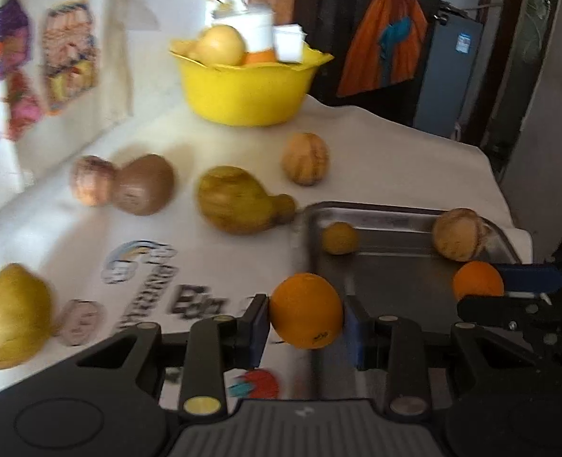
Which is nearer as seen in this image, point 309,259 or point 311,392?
point 311,392

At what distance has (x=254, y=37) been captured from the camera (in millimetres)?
383

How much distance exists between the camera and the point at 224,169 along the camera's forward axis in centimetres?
27.4

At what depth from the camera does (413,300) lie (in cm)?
24.8

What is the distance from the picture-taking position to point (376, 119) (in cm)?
53.0

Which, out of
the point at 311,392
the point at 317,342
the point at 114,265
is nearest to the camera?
the point at 317,342

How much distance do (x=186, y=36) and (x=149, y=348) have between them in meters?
0.50

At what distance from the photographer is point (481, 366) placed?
0.07 meters

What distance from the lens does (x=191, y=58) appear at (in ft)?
1.26

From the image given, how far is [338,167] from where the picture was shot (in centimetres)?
39.9

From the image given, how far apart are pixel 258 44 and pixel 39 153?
28.2 cm

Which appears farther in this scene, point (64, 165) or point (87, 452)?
point (64, 165)

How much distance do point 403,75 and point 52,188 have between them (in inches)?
47.12

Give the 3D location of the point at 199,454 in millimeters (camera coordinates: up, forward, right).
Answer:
(-36, 47, -14)

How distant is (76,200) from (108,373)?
29.1 cm

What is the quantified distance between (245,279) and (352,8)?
0.75 meters

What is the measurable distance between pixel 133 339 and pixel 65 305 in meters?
0.17

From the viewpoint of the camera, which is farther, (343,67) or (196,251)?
(343,67)

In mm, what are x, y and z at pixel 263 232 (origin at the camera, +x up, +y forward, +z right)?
(-3, 283, -14)

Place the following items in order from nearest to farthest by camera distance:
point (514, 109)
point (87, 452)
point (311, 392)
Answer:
1. point (87, 452)
2. point (311, 392)
3. point (514, 109)

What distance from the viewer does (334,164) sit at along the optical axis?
40.3 centimetres

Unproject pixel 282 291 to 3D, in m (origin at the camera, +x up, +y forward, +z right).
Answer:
(-0.027, 0.148, 0.001)

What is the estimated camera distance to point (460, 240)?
0.26 meters
